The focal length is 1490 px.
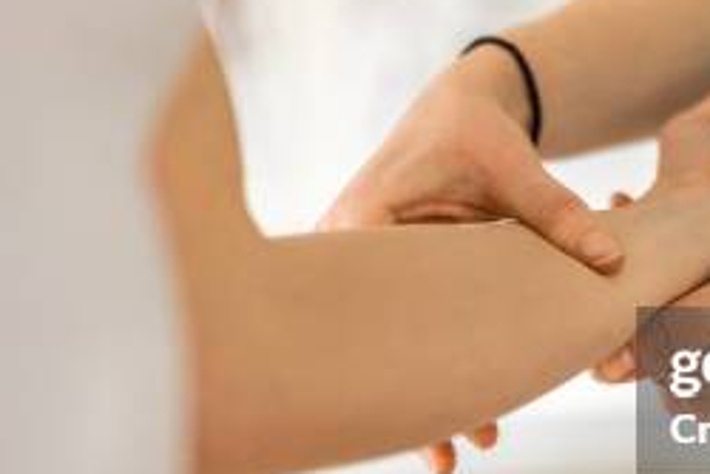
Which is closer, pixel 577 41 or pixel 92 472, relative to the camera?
pixel 92 472

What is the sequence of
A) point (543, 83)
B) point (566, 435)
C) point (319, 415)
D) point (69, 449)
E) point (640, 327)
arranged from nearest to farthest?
point (69, 449) < point (319, 415) < point (640, 327) < point (543, 83) < point (566, 435)

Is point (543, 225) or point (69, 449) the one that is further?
point (543, 225)

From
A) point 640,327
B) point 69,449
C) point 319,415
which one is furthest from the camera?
point 640,327

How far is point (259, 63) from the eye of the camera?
379cm

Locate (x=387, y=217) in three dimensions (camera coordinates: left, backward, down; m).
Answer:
(-0.02, -0.86, -0.01)

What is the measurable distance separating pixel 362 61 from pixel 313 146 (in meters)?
0.25

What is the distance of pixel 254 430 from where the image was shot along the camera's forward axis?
59cm

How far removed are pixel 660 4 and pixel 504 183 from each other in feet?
0.70

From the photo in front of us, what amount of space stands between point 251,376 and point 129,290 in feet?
0.54

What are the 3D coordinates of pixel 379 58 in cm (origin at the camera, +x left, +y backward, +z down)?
(-6, -378, -46)

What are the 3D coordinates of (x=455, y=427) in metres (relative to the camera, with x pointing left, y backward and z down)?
(-0.05, -0.67, 0.09)

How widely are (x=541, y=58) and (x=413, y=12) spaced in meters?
2.89

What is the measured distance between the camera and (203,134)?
0.56m

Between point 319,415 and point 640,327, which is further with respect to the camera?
point 640,327

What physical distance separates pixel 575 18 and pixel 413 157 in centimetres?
16

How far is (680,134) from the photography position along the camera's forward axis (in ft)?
2.96

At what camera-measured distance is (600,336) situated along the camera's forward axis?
2.43ft

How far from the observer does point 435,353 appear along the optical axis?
2.12ft

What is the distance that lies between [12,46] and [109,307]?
0.25 feet

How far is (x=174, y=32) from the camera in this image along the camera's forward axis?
443 millimetres

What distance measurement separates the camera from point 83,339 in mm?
410

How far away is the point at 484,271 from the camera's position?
2.29 ft
